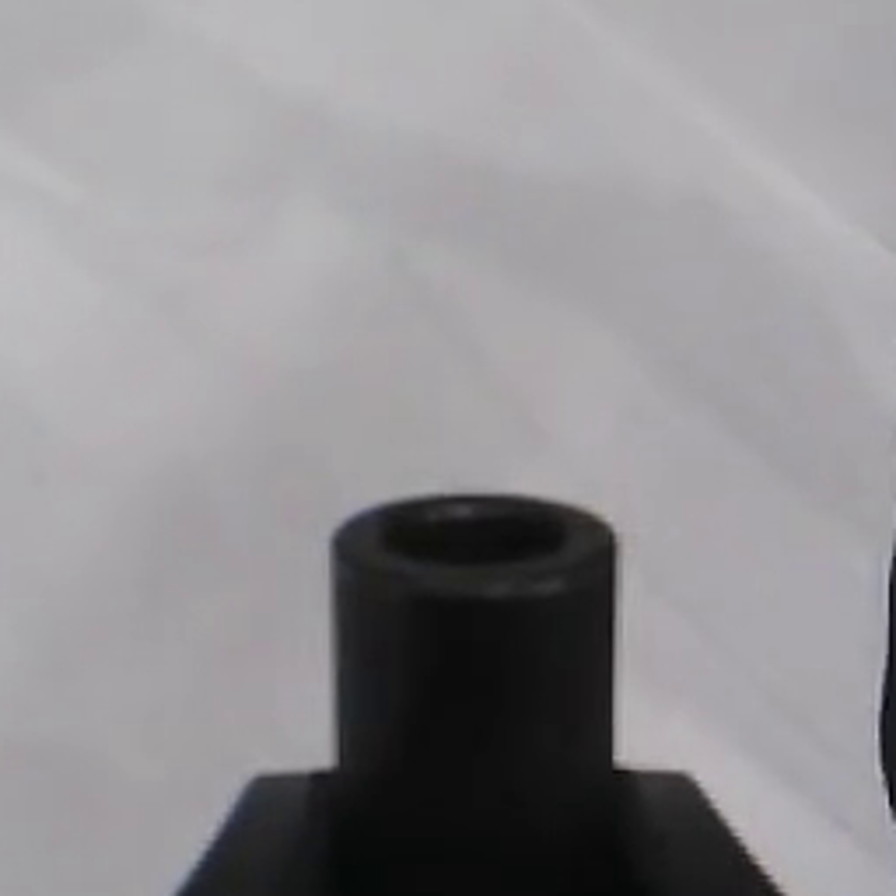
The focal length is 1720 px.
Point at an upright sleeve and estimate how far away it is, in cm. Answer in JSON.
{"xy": [477, 813], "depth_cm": 10.5}
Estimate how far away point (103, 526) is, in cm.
35.5
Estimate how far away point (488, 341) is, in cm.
49.2
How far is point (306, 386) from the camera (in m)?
0.428
